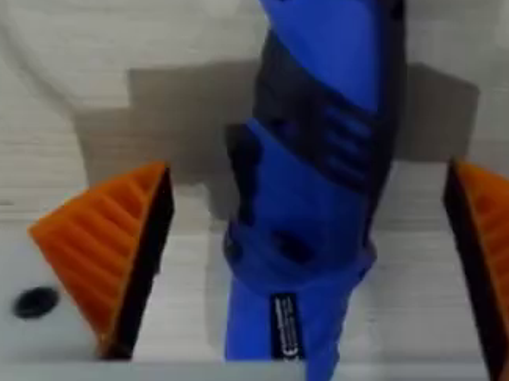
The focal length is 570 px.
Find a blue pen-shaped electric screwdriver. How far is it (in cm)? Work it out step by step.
Location: (310, 148)
Edges: (230, 158), (385, 178)
Apparent size = sqrt((385 - 230)^2 + (178 - 158)^2) = 156 px
Real size: about 5.0 cm
Distance from the camera = focal length * real size / apparent size = 570 * 5.0 / 156 = 18.3 cm
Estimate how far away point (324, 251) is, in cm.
18.9
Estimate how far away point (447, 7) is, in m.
0.188
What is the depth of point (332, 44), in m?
0.154
